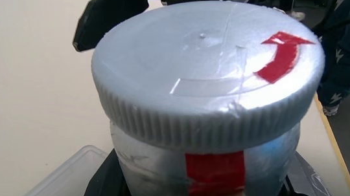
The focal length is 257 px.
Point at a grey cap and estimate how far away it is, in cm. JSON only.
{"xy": [208, 74], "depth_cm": 6.0}
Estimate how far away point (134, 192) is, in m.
0.082
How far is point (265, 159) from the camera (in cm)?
6.5
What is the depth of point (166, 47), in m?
0.069
